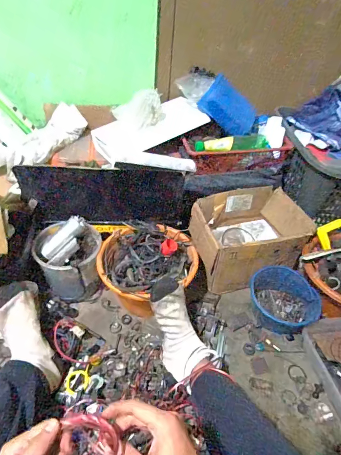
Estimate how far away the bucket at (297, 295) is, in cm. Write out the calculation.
Opposite edges: (250, 299), (321, 299)
Physical size ≈ 19.5 cm
Size in pixels = 321 - 250 = 71 px
Focal length ≈ 310 px
Distance = focal length × physical size / size in pixels = 310 × 19.5 / 71 = 85.1 cm
